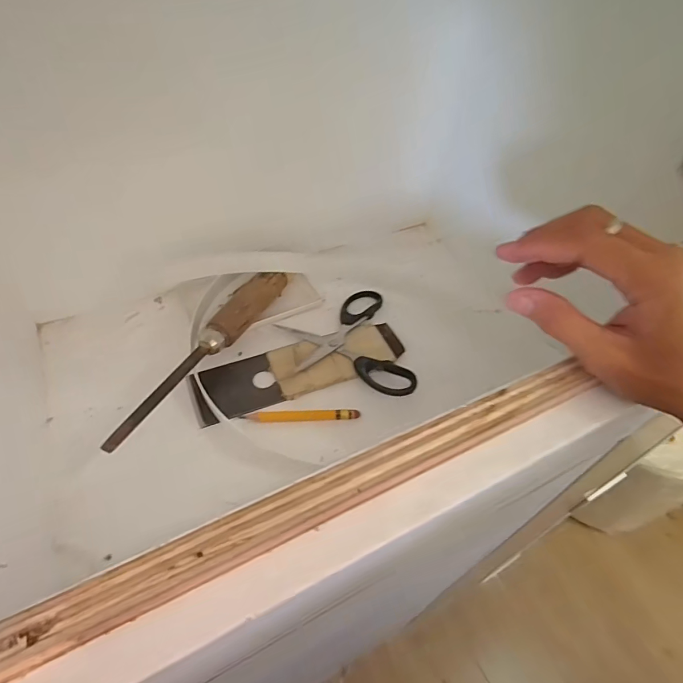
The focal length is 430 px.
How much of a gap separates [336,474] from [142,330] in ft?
0.84

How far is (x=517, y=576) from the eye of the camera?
1.33 metres

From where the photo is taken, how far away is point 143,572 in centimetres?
17.2

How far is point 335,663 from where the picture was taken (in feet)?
4.06

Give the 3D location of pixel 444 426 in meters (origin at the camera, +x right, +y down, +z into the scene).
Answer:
(0.054, 0.045, 0.226)

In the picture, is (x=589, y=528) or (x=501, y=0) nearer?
(x=501, y=0)

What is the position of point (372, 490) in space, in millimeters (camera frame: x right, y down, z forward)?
(14, 70, 202)

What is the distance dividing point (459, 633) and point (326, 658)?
394 mm

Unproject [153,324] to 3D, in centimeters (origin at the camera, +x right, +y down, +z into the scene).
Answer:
(-16.7, -1.5, 38.3)

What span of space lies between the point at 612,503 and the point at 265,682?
3.802ft

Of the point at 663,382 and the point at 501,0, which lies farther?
the point at 501,0

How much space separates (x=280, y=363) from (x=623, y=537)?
4.901 ft

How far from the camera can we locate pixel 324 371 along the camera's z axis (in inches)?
14.06

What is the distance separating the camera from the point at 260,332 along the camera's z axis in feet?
1.26

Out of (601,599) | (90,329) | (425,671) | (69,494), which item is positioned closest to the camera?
(69,494)

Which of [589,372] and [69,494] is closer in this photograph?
[589,372]

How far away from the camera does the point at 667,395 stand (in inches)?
9.22

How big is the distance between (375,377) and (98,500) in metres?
0.21

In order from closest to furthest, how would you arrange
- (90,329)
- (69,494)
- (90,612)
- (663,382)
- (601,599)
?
(90,612)
(663,382)
(69,494)
(90,329)
(601,599)

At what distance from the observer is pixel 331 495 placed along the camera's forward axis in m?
0.20

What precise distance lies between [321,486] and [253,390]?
0.521ft

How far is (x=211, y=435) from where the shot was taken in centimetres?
31.5

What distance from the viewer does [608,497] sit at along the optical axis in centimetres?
136.4
